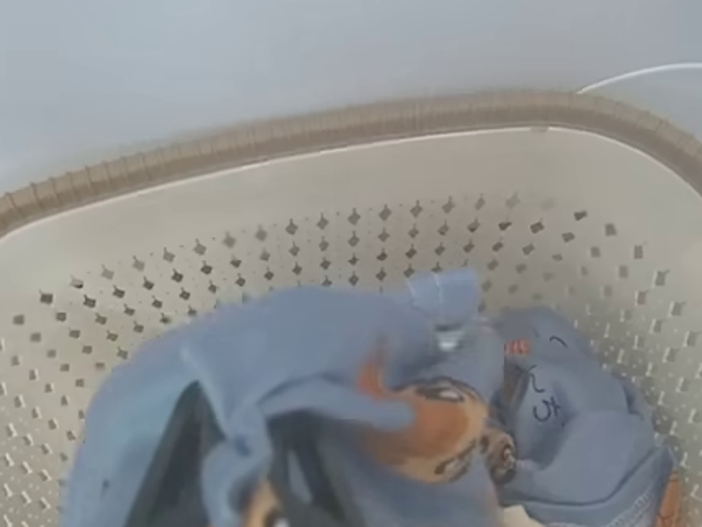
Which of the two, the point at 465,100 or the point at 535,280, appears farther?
the point at 535,280

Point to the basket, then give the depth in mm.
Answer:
(301, 135), 270 mm

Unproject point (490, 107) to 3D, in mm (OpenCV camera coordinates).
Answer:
(47, -52, 274)

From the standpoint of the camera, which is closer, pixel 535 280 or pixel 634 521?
pixel 634 521

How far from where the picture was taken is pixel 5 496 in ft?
0.949

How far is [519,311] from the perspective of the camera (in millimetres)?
346

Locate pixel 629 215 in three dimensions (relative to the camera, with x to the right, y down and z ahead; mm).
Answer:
(99, -17, 295)

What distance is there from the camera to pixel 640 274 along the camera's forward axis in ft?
0.995

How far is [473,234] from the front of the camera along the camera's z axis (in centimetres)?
33.4

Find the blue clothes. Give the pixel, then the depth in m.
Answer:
(580,454), 0.253 m

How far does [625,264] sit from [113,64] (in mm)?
198

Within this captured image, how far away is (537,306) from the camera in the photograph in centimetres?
35.0

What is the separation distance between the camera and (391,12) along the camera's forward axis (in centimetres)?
23.4

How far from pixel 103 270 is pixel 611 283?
7.68 inches

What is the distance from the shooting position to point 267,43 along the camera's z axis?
0.235m

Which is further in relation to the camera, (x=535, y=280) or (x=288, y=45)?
(x=535, y=280)

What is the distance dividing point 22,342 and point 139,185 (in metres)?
0.080

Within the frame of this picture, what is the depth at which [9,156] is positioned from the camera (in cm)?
26.2
